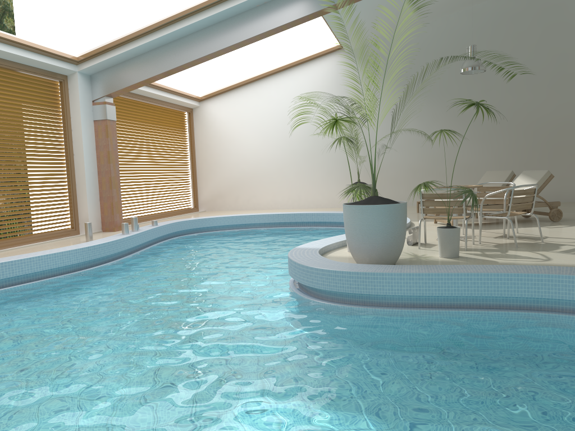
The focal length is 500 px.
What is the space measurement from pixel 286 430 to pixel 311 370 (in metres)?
0.75

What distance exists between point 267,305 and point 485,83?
10.1m

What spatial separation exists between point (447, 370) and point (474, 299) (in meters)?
1.48

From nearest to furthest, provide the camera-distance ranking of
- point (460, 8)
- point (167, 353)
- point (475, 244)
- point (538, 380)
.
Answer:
point (538, 380) → point (167, 353) → point (475, 244) → point (460, 8)

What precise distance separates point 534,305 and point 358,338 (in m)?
1.65

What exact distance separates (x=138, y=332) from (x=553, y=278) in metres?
3.41

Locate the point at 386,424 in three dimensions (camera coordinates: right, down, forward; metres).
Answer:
(0.48, 1.02, 2.43)

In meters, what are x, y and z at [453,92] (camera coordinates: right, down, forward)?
(4.22, -3.11, 12.63)

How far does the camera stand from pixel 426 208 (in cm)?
611

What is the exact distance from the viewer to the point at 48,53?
8.44m

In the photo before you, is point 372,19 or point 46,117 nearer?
point 46,117

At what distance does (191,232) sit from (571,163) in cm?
923

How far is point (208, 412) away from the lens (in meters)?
2.63

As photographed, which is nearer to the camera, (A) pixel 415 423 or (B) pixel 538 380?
(A) pixel 415 423

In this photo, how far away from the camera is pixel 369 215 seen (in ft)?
16.0

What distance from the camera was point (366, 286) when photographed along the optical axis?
4477 millimetres

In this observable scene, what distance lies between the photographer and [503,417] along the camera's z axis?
2446mm

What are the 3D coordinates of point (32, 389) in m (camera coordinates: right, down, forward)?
(-1.55, 1.06, 3.03)

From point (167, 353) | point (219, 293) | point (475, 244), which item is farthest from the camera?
point (475, 244)

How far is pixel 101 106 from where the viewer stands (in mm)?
9632

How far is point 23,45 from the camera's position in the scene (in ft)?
26.0

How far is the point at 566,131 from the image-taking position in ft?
39.5

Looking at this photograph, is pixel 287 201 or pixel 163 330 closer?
pixel 163 330
